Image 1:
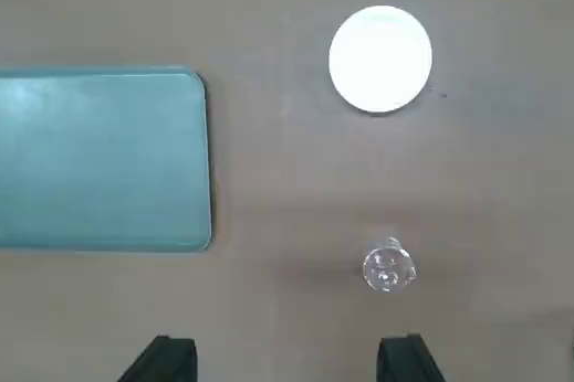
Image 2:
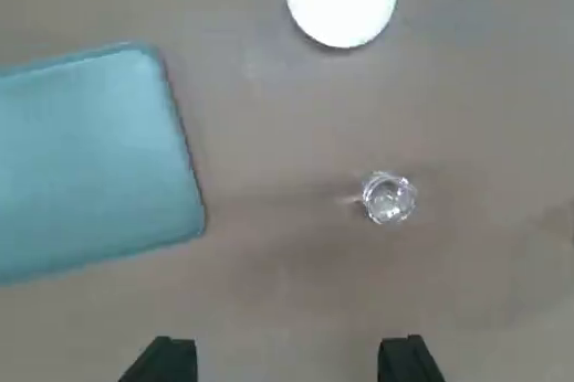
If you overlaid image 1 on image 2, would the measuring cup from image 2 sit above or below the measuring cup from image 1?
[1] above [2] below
1
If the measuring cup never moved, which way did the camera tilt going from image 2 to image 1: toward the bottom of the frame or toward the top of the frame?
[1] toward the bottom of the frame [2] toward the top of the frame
2
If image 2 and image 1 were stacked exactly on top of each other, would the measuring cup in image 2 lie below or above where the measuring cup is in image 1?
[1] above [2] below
1
